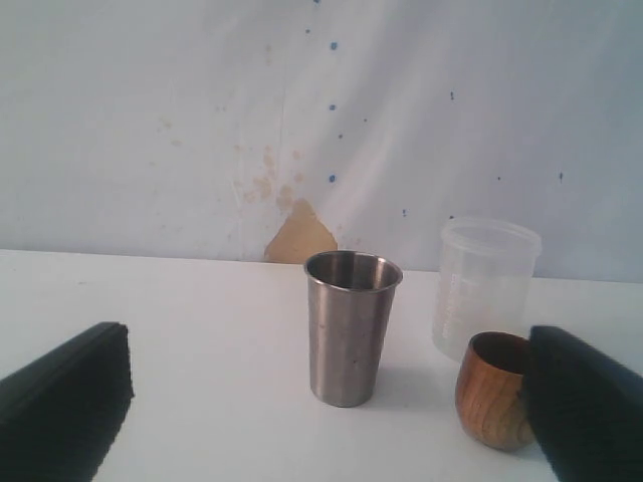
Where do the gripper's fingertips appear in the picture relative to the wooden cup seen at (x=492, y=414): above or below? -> In the picture, the gripper's fingertips are above the wooden cup seen at (x=492, y=414).
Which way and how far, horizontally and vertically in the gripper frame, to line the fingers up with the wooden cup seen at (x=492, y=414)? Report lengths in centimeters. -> Aligning the claw with the wooden cup seen at (x=492, y=414) in the gripper's own frame takes 13 centimeters to the right and 21 centimeters down.
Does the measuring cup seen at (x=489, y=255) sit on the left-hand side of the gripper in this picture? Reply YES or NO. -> NO
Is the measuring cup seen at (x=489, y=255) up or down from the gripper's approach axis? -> For pointing at the measuring cup seen at (x=489, y=255), the required vertical shift in gripper coordinates is down.
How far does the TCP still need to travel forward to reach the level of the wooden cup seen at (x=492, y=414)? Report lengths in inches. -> 8 inches ahead.
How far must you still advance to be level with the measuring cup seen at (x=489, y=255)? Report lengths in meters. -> About 0.34 meters.
